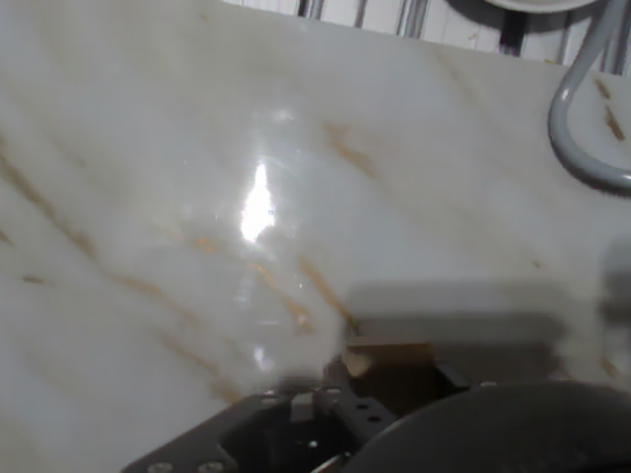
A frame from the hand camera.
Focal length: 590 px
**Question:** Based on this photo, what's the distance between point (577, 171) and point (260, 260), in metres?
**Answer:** It comes to 0.145 meters.

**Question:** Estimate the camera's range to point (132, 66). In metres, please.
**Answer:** It's roughly 0.262 meters from the lens.

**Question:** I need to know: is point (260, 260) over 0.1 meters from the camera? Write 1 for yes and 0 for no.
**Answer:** 1

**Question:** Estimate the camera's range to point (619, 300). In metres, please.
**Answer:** Somewhere near 0.267 meters.

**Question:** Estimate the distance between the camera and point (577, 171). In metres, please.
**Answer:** 0.268 meters or so.

